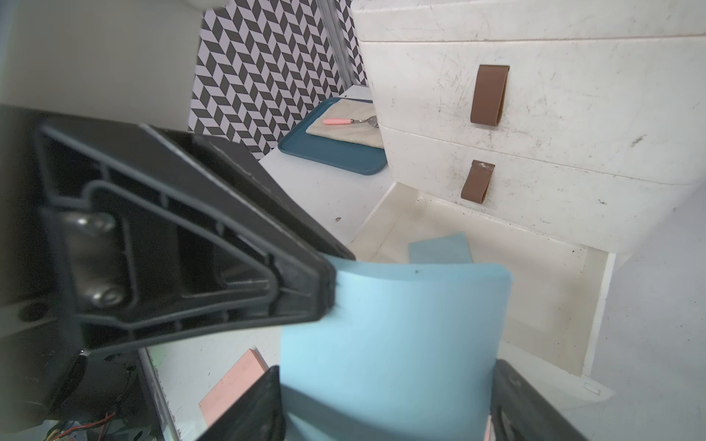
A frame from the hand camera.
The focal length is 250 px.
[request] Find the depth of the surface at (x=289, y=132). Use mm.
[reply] 598
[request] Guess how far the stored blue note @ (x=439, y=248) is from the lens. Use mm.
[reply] 334
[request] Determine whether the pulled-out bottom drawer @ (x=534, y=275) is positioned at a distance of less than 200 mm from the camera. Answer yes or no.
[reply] No.
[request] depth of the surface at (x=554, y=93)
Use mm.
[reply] 152
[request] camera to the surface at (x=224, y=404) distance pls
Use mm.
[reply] 286
